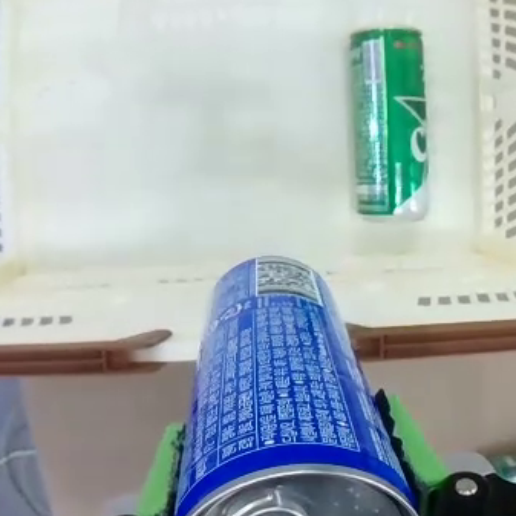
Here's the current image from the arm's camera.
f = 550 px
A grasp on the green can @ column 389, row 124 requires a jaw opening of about 50 millimetres.
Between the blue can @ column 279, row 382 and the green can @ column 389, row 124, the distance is 267 millimetres.
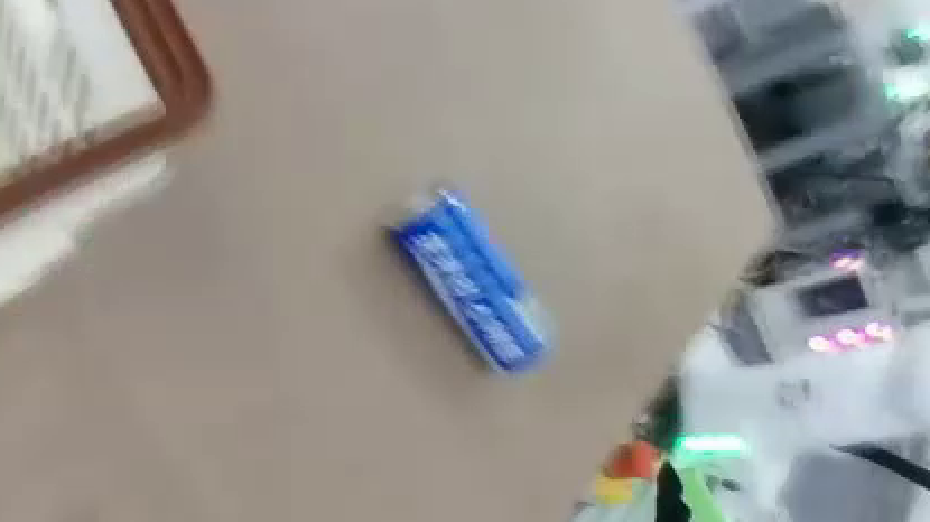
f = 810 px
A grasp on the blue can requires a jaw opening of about 54 millimetres.
